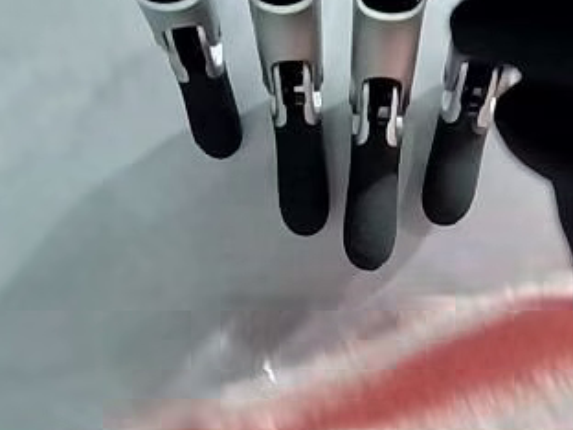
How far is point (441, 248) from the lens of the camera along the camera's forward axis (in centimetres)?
14.9

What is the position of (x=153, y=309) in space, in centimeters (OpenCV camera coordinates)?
(-3.9, 2.8, 18.0)

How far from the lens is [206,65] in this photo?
0.142 metres

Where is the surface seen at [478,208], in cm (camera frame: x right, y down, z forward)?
(5.0, -0.1, 14.6)

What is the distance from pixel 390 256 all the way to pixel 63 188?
10.5 centimetres

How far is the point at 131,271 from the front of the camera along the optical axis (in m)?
0.182

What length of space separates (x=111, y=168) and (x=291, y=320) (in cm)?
7.3

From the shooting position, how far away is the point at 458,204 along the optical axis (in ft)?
0.480

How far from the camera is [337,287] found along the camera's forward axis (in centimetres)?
16.2

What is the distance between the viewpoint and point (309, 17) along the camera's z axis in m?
0.132

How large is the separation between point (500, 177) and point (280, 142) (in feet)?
0.199

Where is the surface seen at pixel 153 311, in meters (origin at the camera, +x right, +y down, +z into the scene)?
(-0.039, 0.029, 0.180)

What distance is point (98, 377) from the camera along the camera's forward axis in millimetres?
184

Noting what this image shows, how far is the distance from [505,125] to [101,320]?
14.9cm

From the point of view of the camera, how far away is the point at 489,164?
0.145m

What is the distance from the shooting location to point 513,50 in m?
0.058
